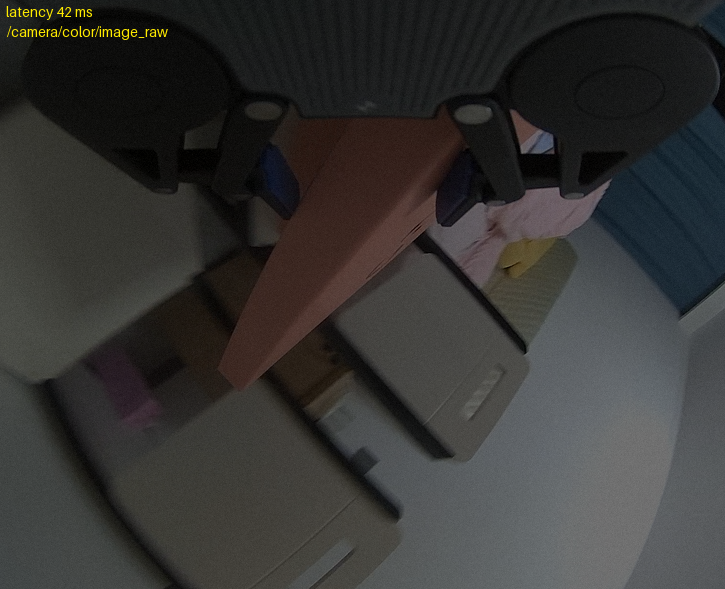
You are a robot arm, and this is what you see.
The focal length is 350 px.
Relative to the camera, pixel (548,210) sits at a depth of 1140 mm.
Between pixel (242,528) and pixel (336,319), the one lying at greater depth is pixel (336,319).
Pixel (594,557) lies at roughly 1143 mm from the camera.
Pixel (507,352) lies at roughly 668 mm from the camera.
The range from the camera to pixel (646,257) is 2445 mm.
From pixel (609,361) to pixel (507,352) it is 1745 mm.
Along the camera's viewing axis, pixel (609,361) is 1827 mm out.
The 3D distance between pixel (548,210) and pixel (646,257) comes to 2290 mm.
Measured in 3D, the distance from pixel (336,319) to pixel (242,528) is 353 mm.
